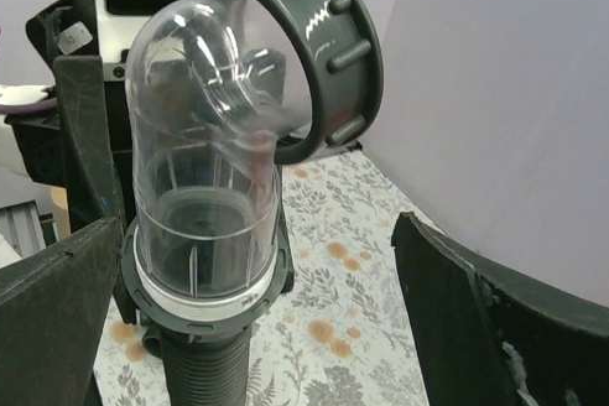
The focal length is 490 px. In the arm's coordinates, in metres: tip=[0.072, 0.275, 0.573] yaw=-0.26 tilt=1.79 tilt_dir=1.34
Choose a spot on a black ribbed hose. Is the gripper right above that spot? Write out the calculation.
Black ribbed hose: at (204, 373)
Going straight down, the gripper lands at: (257, 227)
Gap right in the image ~ -0.011 m
Gap up in the image ~ 0.020 m, after correcting for the viewing angle (in raw pixels, the point is below the landing spot)
Image right, in the arm's axes = (cos(yaw), sin(yaw)) = (cos(-0.26), sin(-0.26)) = (0.966, -0.257)
Image up, in the arm's axes = (-sin(yaw), cos(yaw)) = (0.257, 0.966)
Move = gap right * image right + gap up * image up = -0.011 * (0.966, -0.257) + 0.020 * (0.257, 0.966) = (-0.005, 0.022) m
Goal = tip + move = (0.072, 0.275) + (-0.005, 0.022) = (0.067, 0.297) m
Length of the move = sqrt((-0.005)**2 + 0.022**2) = 0.023 m
Lined up (within 0.02 m)? 0.023 >= 0.02, so no
